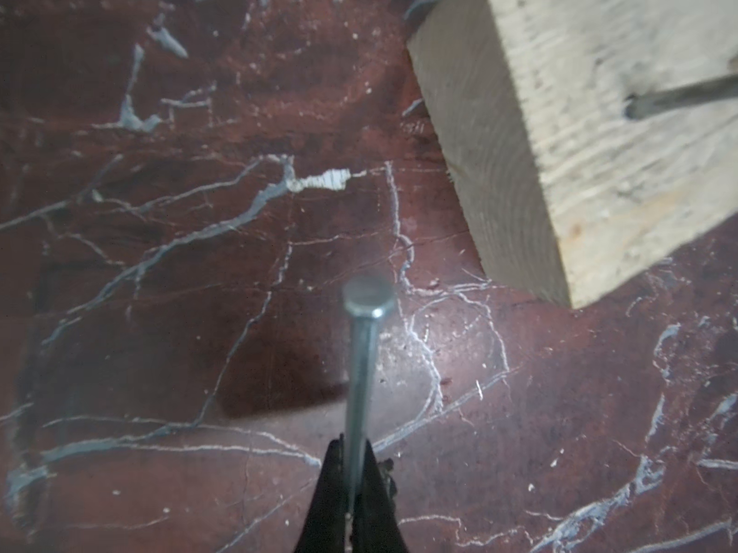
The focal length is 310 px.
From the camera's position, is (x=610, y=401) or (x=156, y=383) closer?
(x=156, y=383)

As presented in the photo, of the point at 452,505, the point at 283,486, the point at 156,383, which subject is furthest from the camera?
the point at 452,505

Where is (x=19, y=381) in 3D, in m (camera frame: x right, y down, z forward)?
(-0.108, 0.030, 0.089)

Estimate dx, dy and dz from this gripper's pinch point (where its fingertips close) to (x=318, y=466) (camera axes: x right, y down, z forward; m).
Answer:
(-0.014, 0.020, 0.026)

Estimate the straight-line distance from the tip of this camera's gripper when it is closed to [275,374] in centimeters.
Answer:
3.5

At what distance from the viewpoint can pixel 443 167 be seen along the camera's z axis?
4.27 inches

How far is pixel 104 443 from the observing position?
9.9cm

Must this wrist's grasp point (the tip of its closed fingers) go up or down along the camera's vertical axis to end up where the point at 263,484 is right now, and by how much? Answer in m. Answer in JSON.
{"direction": "down", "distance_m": 0.025}

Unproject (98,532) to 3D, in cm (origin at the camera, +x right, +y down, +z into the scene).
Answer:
(-9.7, 8.6, 10.5)

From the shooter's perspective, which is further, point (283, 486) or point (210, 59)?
point (283, 486)

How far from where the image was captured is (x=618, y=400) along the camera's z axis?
154mm

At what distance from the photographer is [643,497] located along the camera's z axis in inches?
6.87

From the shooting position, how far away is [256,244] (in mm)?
98

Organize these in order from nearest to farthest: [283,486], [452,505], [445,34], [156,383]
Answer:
[445,34] → [156,383] → [283,486] → [452,505]

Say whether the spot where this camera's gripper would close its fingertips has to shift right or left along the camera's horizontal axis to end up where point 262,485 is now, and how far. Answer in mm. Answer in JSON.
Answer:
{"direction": "left", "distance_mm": 35}

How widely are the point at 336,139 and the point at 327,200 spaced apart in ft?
0.059

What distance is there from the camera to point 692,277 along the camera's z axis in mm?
149

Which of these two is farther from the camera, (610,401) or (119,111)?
(610,401)

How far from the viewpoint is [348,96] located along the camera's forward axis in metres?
0.096

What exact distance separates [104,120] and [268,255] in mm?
56

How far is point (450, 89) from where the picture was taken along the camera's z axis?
0.281ft

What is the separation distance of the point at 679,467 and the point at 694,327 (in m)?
0.076

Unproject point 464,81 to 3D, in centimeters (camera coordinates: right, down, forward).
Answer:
(2.4, -4.6, 7.9)

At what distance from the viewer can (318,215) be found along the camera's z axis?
101 millimetres

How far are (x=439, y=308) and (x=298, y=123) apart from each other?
7.8 centimetres

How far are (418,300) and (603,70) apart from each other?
76mm

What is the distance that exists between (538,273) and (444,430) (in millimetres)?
76
